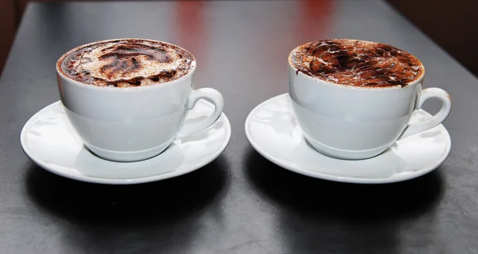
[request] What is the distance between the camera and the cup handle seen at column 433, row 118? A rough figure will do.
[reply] I'd estimate 636 mm.
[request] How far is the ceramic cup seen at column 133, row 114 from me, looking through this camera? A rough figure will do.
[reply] 579 mm.
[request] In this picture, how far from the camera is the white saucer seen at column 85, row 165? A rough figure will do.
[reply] About 596 mm.
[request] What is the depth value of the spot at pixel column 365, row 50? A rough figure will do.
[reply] Around 658 mm.
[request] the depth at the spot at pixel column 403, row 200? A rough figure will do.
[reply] It's roughly 586 mm from the lens.
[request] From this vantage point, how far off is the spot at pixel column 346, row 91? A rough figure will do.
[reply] Somewhere near 587 mm.
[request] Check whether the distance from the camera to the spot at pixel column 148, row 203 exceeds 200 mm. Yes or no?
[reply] yes
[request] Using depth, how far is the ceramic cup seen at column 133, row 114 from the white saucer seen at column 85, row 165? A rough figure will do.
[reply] 55 mm or so.
